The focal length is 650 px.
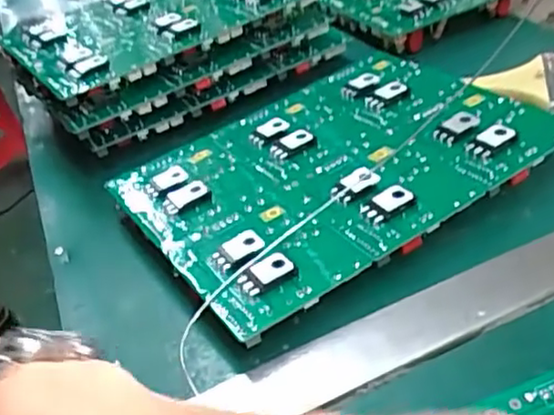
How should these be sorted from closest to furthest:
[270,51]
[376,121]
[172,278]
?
[172,278] < [376,121] < [270,51]

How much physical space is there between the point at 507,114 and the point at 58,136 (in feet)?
1.039

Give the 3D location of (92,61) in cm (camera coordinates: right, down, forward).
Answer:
(-12.8, -10.1, 44.8)

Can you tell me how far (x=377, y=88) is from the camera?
1.397 ft

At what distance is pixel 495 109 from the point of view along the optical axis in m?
0.379

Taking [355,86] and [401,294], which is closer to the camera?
[401,294]

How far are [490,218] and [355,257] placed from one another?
82 mm

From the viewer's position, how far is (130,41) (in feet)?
1.559

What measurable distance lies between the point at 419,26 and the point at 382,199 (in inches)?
9.43

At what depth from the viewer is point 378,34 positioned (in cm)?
52.8

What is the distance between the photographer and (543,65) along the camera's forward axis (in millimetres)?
434

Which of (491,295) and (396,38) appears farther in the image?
(396,38)

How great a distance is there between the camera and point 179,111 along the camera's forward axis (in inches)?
18.36

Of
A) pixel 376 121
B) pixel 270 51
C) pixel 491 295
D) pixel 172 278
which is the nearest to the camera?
pixel 491 295

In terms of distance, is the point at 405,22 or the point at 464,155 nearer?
the point at 464,155

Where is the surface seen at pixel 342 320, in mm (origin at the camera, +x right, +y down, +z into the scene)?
(30, 52, 298)

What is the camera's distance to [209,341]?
30.7 cm

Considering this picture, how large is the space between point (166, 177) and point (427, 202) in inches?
5.97

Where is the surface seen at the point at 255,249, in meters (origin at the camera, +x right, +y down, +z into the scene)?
(-0.010, 0.021, 0.316)

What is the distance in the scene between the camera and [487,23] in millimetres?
528

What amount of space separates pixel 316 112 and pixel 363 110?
1.19 inches

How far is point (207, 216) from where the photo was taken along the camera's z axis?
1.158 ft

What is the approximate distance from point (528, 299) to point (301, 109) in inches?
7.75
